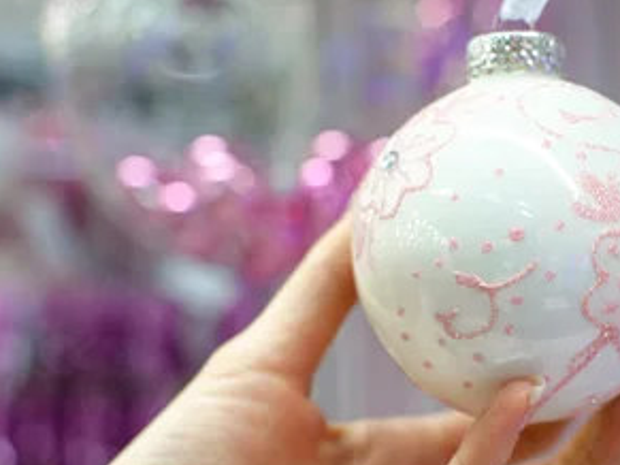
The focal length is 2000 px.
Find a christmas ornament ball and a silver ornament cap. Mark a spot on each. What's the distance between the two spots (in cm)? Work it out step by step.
Christmas ornament ball: pixel (525, 239), depth: about 46.0 cm
Silver ornament cap: pixel (516, 54), depth: about 49.9 cm
Difference across the image: about 4.7 cm
Depth difference = 49.9 - 46.0 = 3.9 cm
Distance = sqrt(difference across the image^2 + depth difference^2) = sqrt(4.7^2 + 3.9^2) = 6.1 cm
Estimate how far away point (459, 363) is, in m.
0.47
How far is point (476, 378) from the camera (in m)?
0.48
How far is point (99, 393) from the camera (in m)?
0.79
